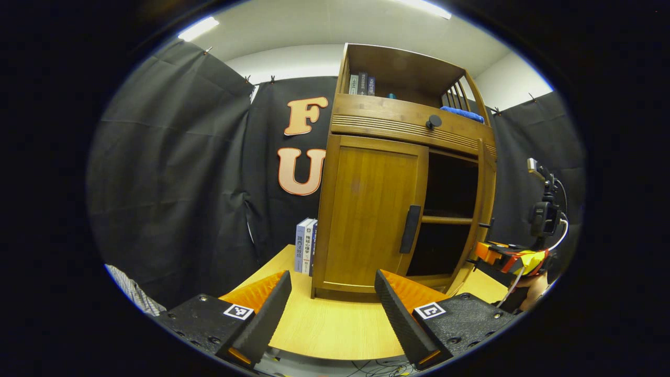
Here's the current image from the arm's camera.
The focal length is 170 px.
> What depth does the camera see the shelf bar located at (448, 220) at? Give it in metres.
0.411 metres
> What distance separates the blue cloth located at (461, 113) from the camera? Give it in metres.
0.403 metres
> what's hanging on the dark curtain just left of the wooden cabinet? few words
orange letters F and U
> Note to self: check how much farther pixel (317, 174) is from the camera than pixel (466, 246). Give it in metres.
0.659 metres
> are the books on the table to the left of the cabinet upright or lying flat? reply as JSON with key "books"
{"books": "upright"}
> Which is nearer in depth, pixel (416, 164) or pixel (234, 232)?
pixel (416, 164)
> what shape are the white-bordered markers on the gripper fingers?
square
